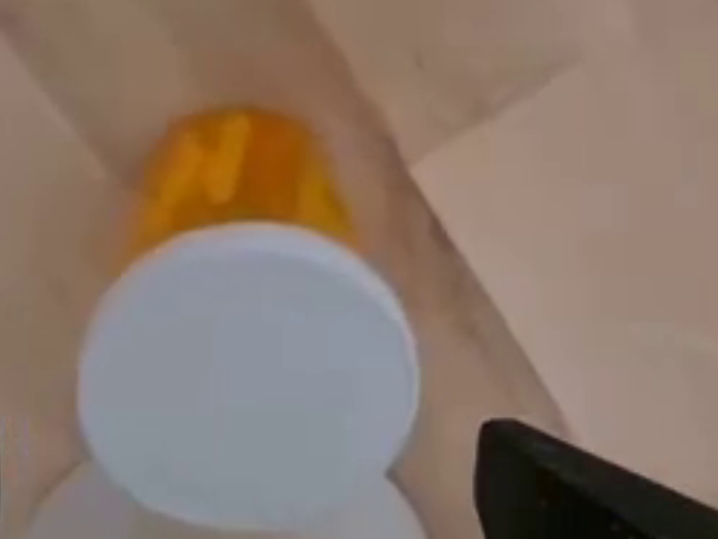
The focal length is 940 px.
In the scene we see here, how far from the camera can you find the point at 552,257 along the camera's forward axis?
0.618 feet

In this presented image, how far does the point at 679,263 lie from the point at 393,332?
0.10 metres

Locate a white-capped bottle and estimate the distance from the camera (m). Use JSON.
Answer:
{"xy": [249, 370], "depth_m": 0.113}

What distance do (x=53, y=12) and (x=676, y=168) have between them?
0.11m

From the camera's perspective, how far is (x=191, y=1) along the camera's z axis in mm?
157

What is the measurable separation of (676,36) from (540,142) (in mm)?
27

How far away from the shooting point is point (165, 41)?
6.27 inches

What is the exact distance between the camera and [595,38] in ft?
0.56

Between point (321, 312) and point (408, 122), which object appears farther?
point (408, 122)

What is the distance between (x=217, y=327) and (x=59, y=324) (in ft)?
0.28

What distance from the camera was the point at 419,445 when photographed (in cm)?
20.5

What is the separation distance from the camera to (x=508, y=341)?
19.6 cm

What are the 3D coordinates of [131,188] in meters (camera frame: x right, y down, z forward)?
(-0.042, -0.015, 0.170)

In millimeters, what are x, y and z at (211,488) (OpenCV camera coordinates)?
(-19, 28, 119)

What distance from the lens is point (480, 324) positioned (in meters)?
0.19

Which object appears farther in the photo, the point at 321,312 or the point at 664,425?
the point at 664,425

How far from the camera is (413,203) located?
17.9cm
